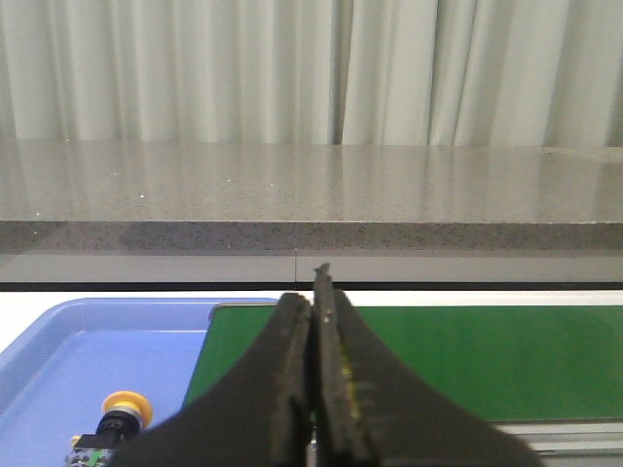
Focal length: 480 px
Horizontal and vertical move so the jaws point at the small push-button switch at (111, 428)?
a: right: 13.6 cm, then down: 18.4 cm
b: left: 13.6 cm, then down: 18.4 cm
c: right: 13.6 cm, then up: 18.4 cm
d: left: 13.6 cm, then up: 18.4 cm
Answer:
b
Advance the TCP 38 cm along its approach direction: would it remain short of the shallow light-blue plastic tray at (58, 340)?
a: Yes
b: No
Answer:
b
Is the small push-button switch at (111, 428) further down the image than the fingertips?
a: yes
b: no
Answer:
a
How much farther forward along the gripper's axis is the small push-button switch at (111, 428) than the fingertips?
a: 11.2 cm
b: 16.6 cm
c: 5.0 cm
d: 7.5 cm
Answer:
b
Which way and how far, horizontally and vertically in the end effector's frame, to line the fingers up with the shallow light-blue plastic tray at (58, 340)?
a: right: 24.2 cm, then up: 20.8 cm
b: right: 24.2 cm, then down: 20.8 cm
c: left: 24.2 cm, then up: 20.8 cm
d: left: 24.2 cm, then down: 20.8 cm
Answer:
d
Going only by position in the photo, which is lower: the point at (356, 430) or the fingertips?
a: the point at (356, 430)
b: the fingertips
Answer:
a
